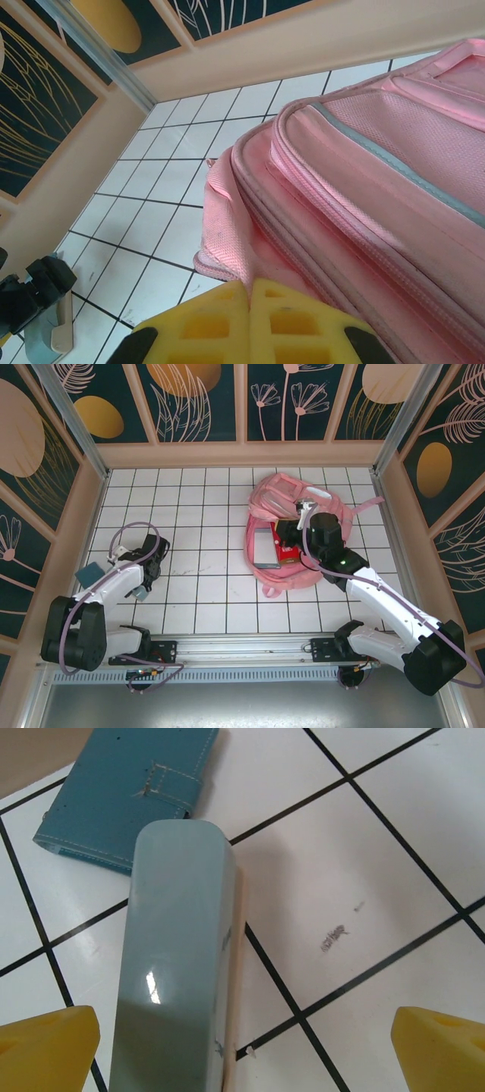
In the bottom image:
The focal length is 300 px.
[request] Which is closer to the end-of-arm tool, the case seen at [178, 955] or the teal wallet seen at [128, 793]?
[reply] case
